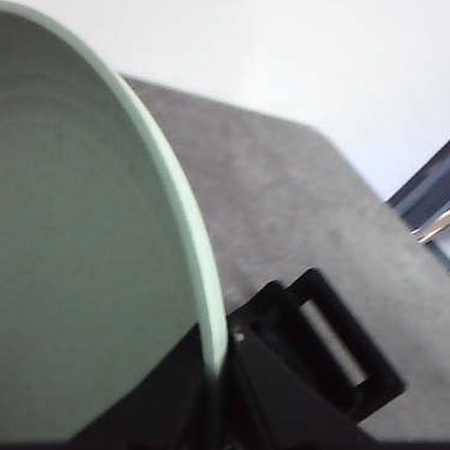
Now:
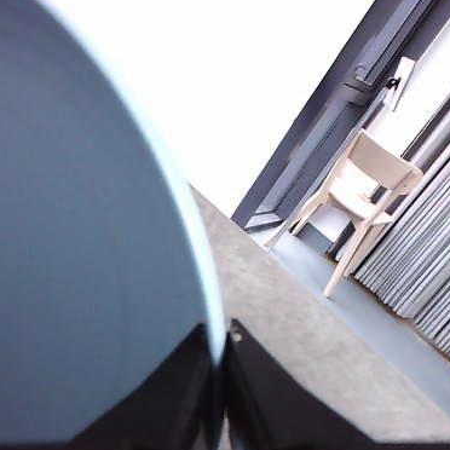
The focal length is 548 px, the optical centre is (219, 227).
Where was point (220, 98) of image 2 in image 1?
[397, 100]
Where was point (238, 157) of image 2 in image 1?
[396, 161]
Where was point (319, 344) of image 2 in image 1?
out of view
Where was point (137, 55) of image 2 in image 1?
[340, 50]
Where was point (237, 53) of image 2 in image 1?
[425, 59]
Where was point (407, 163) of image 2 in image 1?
out of view
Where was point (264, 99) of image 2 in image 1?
[435, 107]
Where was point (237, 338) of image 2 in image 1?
on the gripper
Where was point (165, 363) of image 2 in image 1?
on the gripper
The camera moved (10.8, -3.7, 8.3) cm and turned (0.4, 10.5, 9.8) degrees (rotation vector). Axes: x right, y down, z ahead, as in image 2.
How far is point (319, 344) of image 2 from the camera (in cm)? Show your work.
In image 1: out of view, so can't triangulate
Estimated depth ≈ 75.5 cm
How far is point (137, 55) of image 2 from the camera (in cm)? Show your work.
In image 1: (340, 50)
Lens distortion: small
Corrected for the turn = (340, 50) rotated by (-0.4, -10.5, -9.8) degrees = (207, 48)
Shift in x = 207 - 137 = 70 px
Pixels from centre = 207 - 219 = -12 px
Depth = (focal length · move right - pixels from centre · move ahead) / shift = (548 · 10.8 - (-12) · 8.3) / 70 = (5918.4 - (-99.6)) / 70 = 6018 / 70 = 86.0 cm
